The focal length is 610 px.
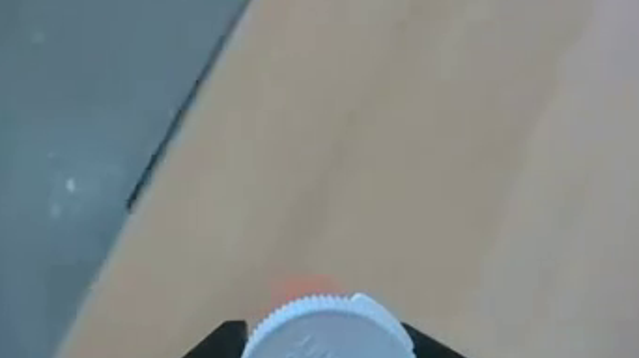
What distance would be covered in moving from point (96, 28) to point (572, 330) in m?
1.36

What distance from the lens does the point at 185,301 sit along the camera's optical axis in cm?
21.0

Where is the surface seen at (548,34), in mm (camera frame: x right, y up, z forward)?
(82, 52, 234)

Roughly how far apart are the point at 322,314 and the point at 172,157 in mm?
159

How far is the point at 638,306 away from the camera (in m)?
0.20

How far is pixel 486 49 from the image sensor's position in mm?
234

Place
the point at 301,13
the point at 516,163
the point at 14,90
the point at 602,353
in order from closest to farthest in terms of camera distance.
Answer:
the point at 602,353 < the point at 516,163 < the point at 301,13 < the point at 14,90

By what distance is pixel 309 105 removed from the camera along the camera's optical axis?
23.1cm

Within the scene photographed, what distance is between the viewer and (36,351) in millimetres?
1148

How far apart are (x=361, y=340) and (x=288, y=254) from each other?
13.4cm

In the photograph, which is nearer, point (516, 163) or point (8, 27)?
point (516, 163)

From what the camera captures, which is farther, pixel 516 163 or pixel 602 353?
pixel 516 163

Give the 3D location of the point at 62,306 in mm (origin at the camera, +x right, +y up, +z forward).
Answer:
(-526, -260, 1174)

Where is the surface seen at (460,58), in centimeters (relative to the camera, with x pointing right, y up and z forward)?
(5.1, 4.3, 23.4)

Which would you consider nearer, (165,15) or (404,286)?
(404,286)

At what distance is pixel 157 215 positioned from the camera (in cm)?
22.0

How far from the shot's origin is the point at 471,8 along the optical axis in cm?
23.9

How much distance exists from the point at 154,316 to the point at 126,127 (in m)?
1.15

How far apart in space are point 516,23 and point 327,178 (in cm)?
9.0

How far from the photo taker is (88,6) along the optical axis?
138.4cm

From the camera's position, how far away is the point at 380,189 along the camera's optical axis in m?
0.22

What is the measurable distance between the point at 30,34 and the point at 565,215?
1425 mm

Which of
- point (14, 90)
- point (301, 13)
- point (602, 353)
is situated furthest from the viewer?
point (14, 90)
